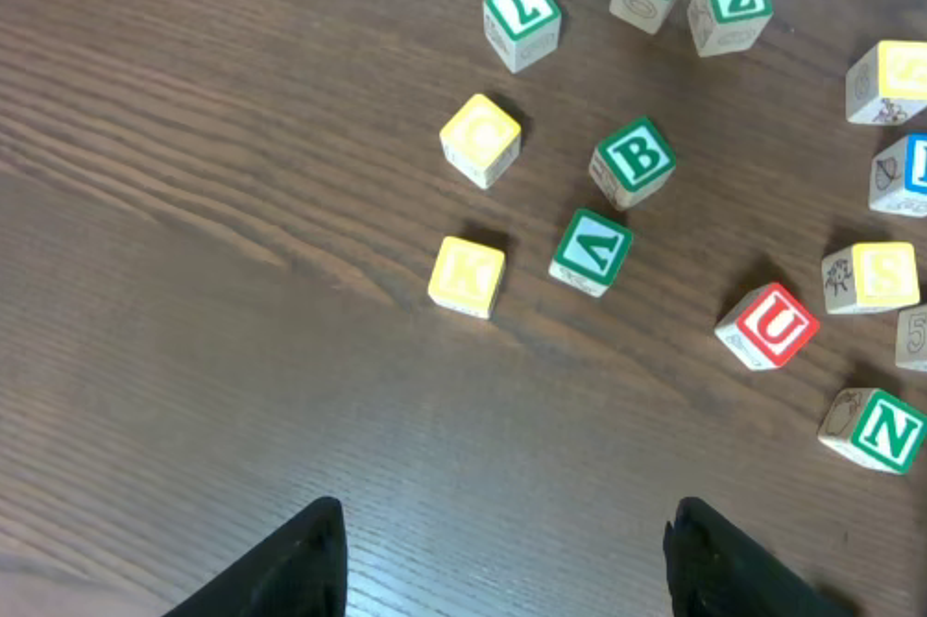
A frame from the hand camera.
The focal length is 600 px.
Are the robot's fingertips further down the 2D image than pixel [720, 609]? No.
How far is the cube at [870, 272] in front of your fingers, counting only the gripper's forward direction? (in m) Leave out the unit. 0.194
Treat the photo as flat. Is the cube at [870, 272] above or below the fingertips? Above.
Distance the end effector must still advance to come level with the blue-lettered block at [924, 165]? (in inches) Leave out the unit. 8.8
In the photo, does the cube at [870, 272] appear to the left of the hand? No.
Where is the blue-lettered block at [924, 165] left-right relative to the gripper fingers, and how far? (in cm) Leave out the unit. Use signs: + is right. 20.4
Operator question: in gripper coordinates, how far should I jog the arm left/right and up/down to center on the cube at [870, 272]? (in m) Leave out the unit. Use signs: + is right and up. [0.174, -0.031]
